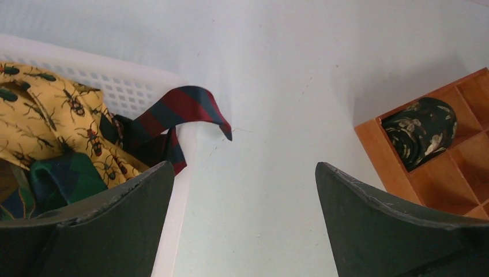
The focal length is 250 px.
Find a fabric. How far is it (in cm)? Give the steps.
Pixel: (420, 128)
Edge pixels: (410, 106), (438, 154)
Size in the image = √((438 − 410)² + (154 − 106)²) = 56 px
Actual size ≈ 7.4 cm
Depth = focal length × actual size / size in the image = 250 × 7.4 / 56 = 33.0 cm
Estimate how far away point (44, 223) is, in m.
0.061
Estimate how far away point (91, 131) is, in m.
0.236
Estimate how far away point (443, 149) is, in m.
0.340
